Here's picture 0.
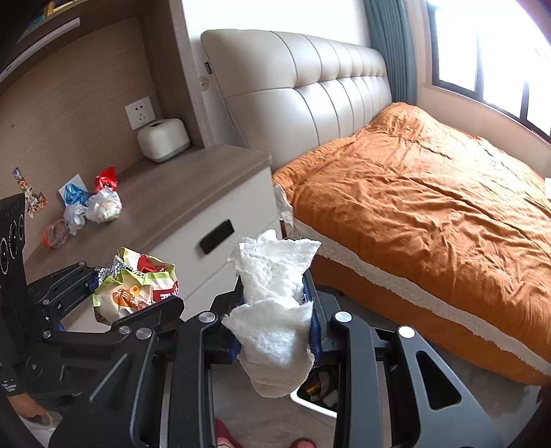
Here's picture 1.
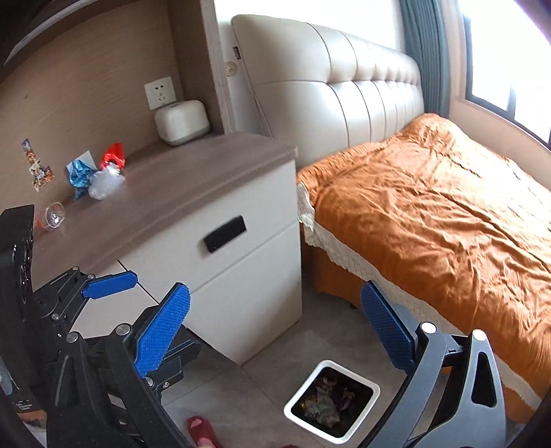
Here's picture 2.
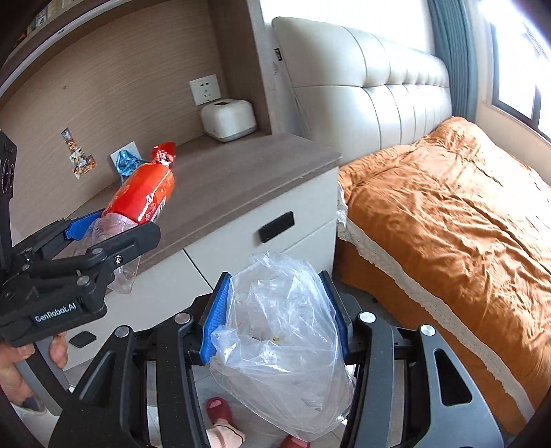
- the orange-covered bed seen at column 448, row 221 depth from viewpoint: 532 millimeters
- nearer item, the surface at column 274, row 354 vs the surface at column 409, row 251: the surface at column 274, row 354
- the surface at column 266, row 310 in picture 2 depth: 88 millimeters
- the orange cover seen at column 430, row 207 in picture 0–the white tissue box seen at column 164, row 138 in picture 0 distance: 851 millimeters
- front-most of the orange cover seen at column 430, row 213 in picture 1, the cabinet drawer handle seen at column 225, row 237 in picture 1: the cabinet drawer handle
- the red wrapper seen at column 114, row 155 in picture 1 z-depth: 345 millimeters
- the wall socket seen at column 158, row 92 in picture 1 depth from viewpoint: 445 millimeters
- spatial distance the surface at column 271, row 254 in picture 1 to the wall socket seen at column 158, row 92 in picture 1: 545 millimeters
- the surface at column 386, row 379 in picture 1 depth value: 605 millimeters
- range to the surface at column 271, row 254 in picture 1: 444 millimeters
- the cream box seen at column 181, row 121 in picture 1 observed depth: 404 millimeters
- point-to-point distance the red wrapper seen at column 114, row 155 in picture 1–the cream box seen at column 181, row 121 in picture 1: 173 millimeters
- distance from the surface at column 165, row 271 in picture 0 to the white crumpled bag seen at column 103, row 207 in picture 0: 284 millimeters
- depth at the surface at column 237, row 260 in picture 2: 378 millimeters
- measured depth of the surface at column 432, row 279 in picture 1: 416 millimeters
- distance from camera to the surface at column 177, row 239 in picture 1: 274 millimeters
